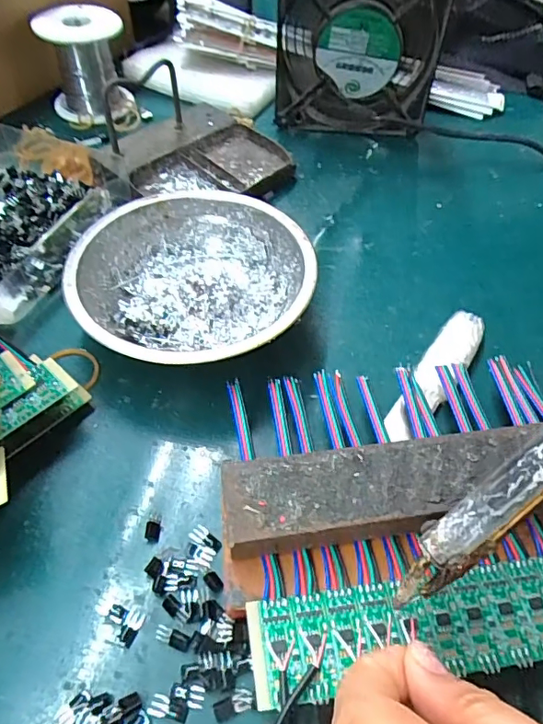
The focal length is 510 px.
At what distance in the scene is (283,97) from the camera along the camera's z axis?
0.415m

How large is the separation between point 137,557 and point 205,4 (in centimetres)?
47.1

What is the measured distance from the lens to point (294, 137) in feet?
1.367

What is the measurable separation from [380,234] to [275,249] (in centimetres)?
8.5

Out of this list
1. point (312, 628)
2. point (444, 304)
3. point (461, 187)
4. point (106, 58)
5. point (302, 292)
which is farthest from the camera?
point (106, 58)

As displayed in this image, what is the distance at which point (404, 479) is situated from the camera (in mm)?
200

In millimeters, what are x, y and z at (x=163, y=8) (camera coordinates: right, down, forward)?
(-112, -366, 527)

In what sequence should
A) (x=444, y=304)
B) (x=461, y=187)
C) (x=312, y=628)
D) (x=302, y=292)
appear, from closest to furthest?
(x=312, y=628) → (x=302, y=292) → (x=444, y=304) → (x=461, y=187)

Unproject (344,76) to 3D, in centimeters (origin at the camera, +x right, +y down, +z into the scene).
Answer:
(5.6, -21.9, 39.3)

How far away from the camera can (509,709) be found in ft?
0.472

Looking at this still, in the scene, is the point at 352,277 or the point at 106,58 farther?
the point at 106,58

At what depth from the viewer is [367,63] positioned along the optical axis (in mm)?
384

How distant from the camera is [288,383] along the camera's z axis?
24.9 cm

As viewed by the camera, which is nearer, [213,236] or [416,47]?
[213,236]

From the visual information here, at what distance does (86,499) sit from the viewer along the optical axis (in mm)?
230

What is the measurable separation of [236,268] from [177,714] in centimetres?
22.7

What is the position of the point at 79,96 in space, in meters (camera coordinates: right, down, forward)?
(-0.161, -0.224, 0.428)

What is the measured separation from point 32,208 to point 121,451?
0.625 feet

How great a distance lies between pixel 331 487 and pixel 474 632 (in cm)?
7.1

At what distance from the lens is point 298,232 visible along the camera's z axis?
287 mm

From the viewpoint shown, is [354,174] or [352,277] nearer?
[352,277]

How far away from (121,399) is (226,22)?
1.222 ft

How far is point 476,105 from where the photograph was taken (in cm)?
44.6
